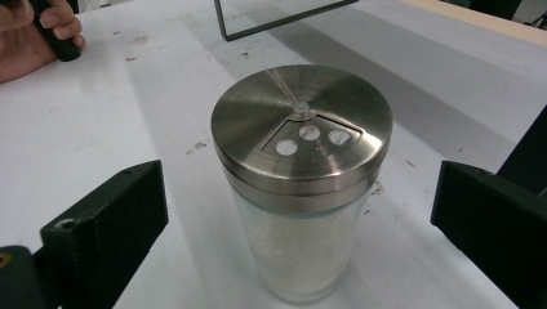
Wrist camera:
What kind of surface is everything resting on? A white, slightly marked tabletop
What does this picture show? A glass shaker with a metal lid stands on a white surface between two black gripper fingers.
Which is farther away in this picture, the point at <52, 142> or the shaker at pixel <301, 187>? the point at <52, 142>
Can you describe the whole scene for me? A clear glass shaker with a round, brushed metal top stands on a white table with a few small marks on it. Black gripper fingers reach in from the left and right edges. Behind it, part of a dark metal frame is visible, and a person's hand holds something black at the upper left.
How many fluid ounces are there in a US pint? There are 16 US fluid ounces in a US pint.
